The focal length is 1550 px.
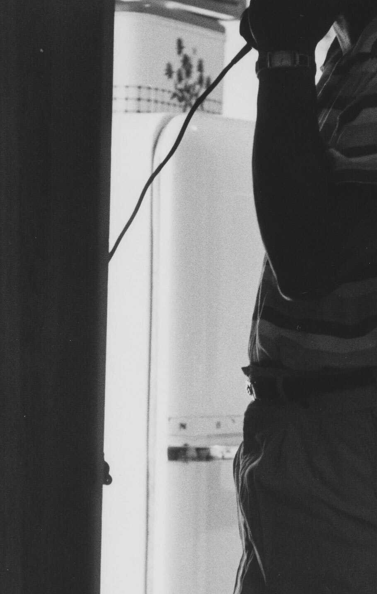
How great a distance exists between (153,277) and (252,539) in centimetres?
89

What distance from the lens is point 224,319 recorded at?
221 centimetres

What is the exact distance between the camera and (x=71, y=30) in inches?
36.0

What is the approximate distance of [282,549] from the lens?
4.11 ft

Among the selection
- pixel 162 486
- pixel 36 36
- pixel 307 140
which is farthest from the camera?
pixel 162 486

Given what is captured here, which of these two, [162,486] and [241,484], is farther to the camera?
[162,486]

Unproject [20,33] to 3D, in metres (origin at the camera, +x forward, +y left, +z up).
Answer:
(0.87, 0.09, 0.15)

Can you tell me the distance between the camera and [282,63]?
1176mm

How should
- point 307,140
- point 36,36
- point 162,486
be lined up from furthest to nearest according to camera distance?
point 162,486, point 307,140, point 36,36

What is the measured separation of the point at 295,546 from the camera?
4.08 feet

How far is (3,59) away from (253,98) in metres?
2.50

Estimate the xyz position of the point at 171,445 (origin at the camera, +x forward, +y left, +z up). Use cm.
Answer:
(216, 2, -21)

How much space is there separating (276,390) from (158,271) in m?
0.87

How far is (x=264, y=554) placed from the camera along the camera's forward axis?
1.27 m

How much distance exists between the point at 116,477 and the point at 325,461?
0.95 metres

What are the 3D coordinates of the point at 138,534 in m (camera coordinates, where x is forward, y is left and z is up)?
(2.15, 0.07, -0.33)

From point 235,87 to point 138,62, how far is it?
2.64 ft

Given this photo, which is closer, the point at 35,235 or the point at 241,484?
the point at 35,235

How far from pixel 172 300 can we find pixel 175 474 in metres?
0.24

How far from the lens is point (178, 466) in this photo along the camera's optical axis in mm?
2161

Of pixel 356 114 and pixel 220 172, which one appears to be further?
pixel 220 172

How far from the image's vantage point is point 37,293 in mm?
895

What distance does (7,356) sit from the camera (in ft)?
2.88
